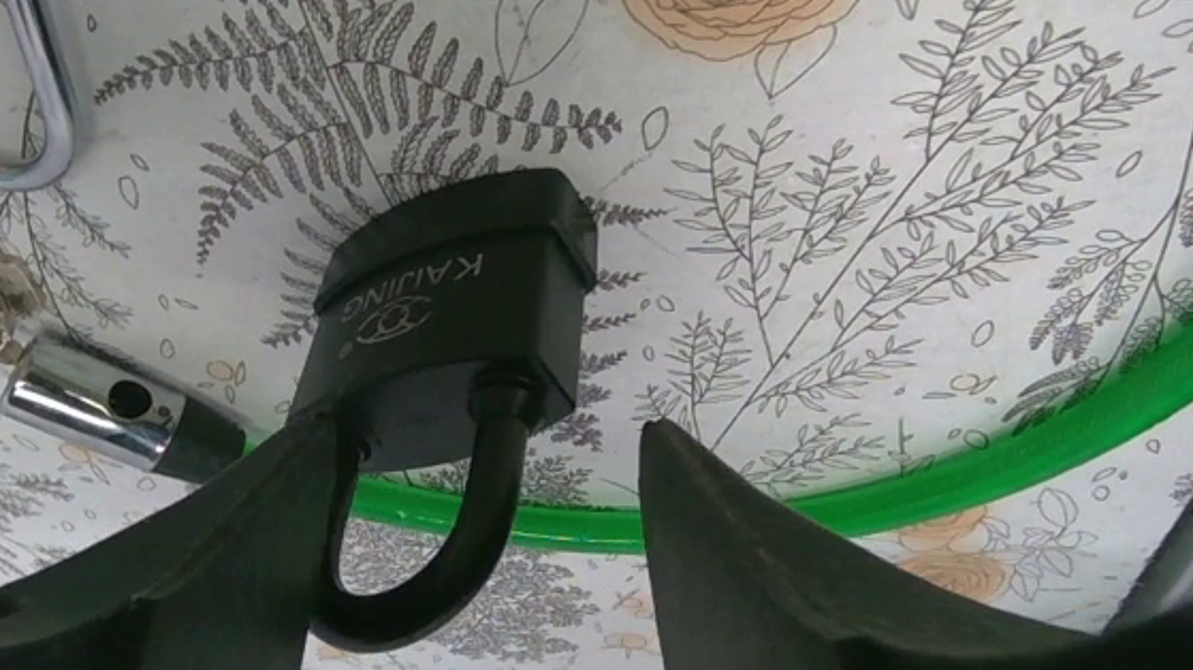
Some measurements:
(1) Would a 0.04 metres slot accommodate the small silver cylinder widthwise? (yes/no)
Solution: yes
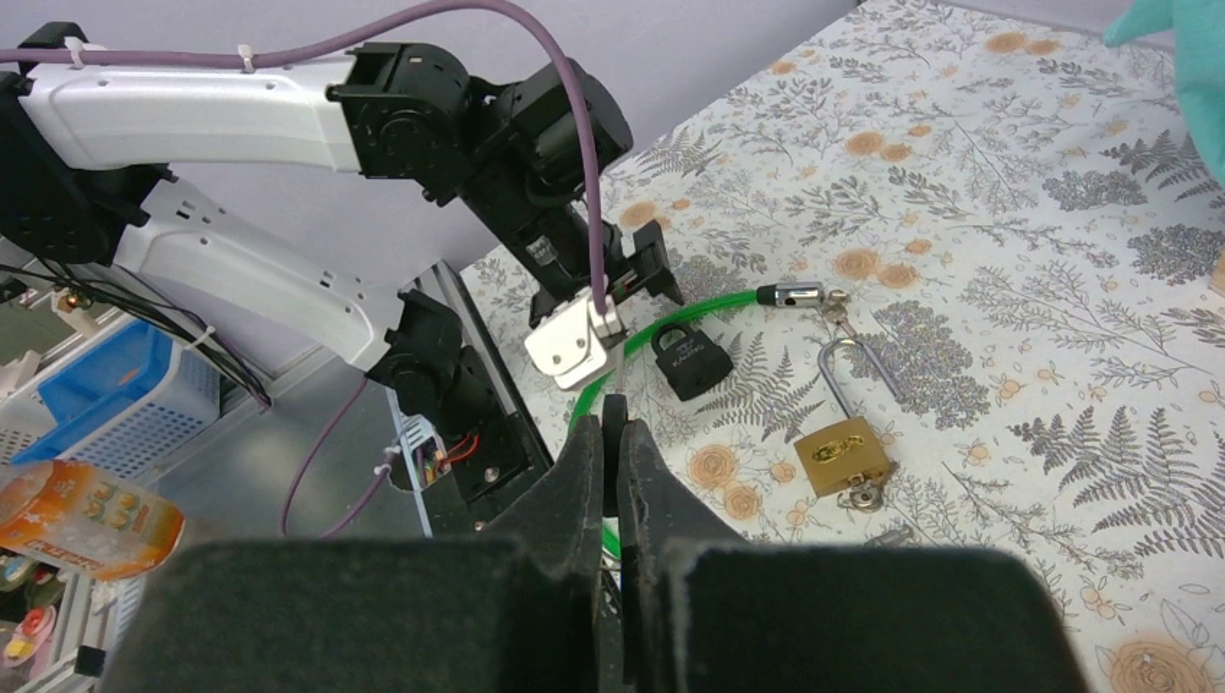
(2) Would a 0.1 metres slot accommodate the black padlock at x=695, y=364 widthwise? (yes/no)
Solution: yes
